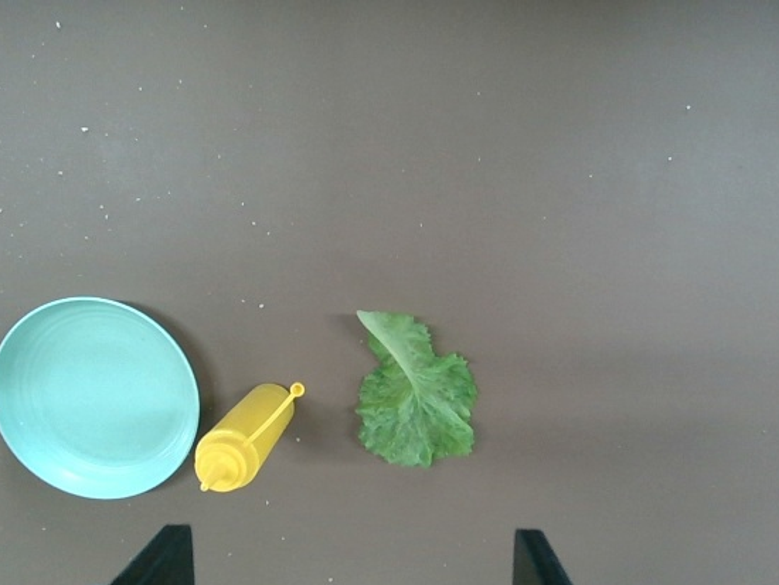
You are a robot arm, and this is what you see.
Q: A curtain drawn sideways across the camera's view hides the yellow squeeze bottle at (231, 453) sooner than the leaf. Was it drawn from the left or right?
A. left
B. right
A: A.
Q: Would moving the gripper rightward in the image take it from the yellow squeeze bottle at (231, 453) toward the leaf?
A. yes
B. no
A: A.
